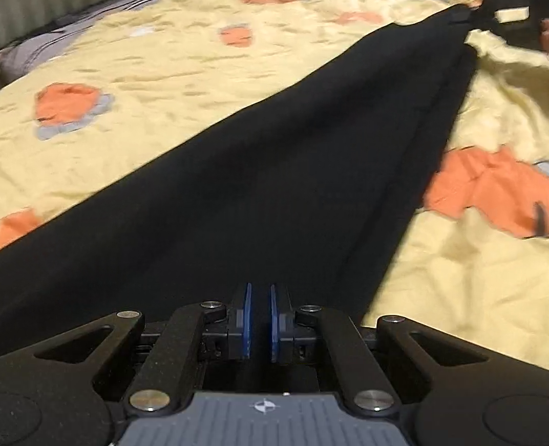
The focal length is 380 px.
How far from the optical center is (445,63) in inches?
13.20

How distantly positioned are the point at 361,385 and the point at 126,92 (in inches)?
16.31

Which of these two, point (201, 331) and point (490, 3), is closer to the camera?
point (201, 331)

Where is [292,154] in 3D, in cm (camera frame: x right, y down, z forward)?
(1.1, -4.4, 24.3)

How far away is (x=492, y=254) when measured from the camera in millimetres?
189

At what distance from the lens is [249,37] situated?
47.7 centimetres

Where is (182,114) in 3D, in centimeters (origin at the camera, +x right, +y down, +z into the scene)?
(-8.6, -10.0, 33.9)

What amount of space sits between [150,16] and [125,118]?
42.9 cm

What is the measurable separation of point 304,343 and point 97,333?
0.053 m

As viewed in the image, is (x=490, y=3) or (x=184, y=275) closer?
(x=184, y=275)

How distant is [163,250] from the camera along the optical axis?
0.196 meters

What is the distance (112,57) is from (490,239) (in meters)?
0.556

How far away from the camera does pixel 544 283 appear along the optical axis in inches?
6.66

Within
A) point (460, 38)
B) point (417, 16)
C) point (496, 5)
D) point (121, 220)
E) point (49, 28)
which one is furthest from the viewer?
point (49, 28)

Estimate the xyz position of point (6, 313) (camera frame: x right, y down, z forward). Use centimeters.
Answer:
(-13.7, 4.9, 15.7)

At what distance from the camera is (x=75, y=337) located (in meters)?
0.080

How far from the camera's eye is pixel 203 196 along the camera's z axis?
8.64 inches

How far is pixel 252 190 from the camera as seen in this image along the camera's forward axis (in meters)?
0.227

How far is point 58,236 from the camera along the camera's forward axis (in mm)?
199

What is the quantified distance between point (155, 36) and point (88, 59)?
0.118 metres

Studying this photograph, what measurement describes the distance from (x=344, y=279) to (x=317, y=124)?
12.4 centimetres

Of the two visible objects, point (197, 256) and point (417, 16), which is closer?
point (197, 256)

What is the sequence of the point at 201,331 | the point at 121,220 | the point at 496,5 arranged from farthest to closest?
the point at 496,5, the point at 121,220, the point at 201,331
